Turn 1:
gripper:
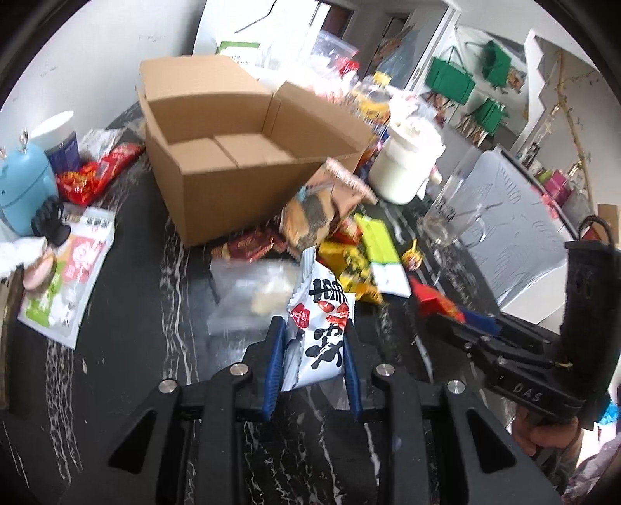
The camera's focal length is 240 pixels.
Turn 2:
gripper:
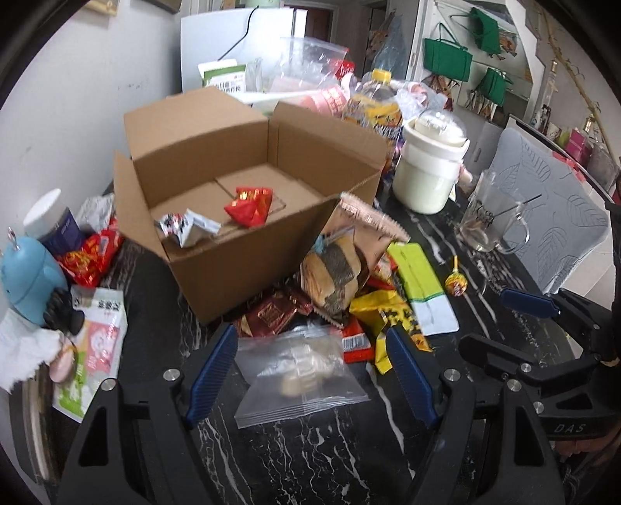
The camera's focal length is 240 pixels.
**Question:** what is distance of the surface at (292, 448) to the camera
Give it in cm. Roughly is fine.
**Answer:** Around 14 cm

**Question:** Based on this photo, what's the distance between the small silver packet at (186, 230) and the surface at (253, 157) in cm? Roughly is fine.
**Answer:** Around 22 cm

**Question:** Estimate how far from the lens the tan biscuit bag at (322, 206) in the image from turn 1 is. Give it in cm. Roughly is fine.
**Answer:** Around 23 cm

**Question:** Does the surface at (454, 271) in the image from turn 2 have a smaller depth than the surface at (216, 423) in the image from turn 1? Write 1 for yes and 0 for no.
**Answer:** 0

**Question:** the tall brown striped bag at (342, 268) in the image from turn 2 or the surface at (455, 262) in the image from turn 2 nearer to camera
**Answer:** The tall brown striped bag at (342, 268) in the image from turn 2

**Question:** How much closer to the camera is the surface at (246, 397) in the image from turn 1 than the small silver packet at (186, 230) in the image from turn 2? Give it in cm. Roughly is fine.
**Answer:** 16 cm

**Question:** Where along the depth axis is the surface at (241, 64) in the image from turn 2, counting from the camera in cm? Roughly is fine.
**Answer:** Around 48 cm

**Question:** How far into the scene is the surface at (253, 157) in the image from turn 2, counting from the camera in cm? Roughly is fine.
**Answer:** Around 38 cm

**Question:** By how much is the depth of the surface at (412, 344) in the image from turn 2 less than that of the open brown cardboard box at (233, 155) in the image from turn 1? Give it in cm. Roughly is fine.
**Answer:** 24 cm

